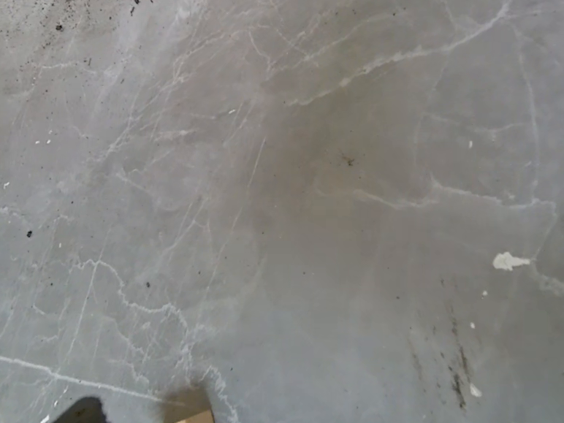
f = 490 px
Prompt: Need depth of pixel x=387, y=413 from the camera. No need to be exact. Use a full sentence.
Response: In this image, the depth of pixel x=387, y=413 is roughly 16 centimeters.

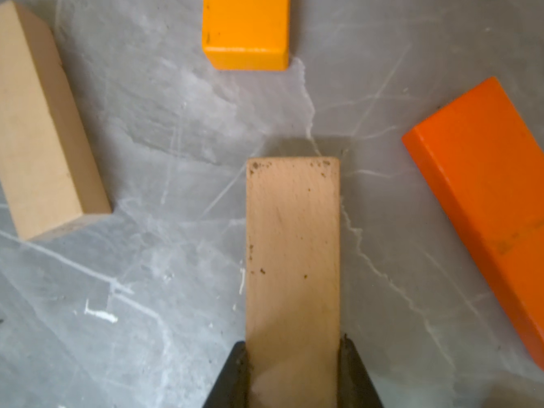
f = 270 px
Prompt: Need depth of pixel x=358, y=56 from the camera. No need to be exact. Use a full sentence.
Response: In this image, the depth of pixel x=358, y=56 is roughly 10 centimeters.

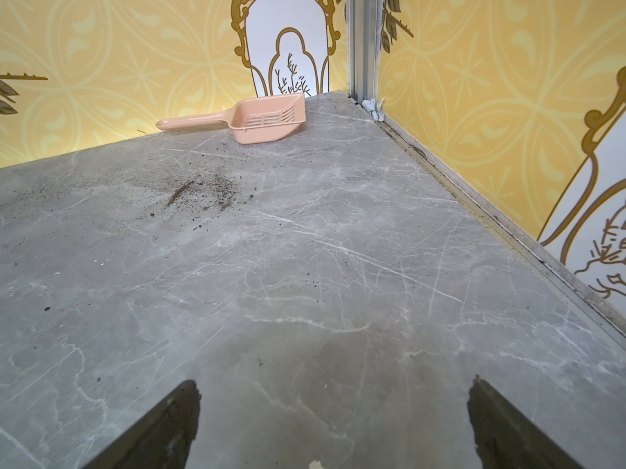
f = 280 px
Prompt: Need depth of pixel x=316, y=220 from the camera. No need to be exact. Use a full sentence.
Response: In this image, the depth of pixel x=316, y=220 is roughly 26 centimeters.

